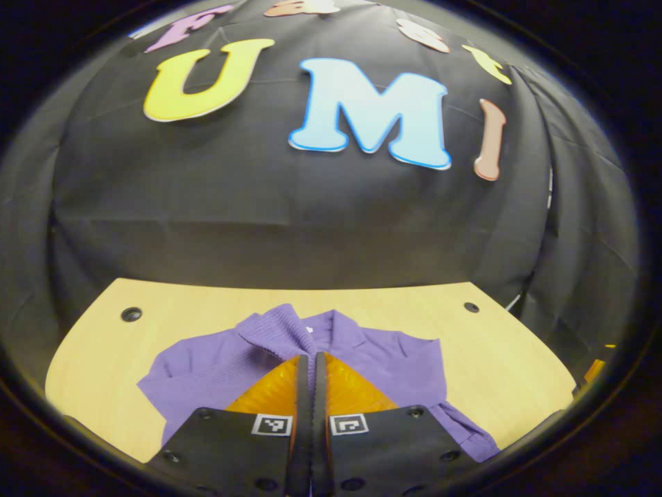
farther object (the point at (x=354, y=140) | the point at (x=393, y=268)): The point at (x=393, y=268)
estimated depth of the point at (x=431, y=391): 243 millimetres
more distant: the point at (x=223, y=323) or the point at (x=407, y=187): The point at (x=407, y=187)
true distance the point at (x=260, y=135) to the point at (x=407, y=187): 354 millimetres
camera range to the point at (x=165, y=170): 381 millimetres
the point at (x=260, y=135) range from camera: 398 millimetres
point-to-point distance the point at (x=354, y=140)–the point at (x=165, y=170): 441 millimetres
